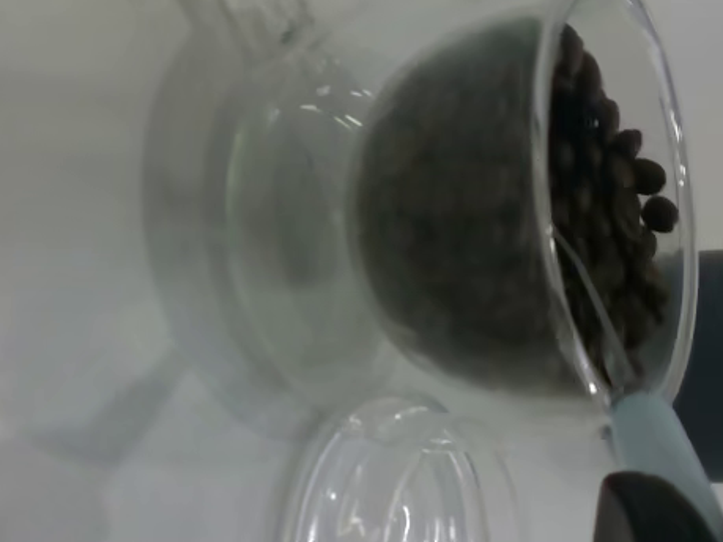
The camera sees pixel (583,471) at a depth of 0.377 m.
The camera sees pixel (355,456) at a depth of 0.251 m.
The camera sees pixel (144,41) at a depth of 0.204 m.
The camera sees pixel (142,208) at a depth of 0.199 m.
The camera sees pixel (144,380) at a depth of 0.194 m.
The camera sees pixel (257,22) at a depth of 0.236 m.
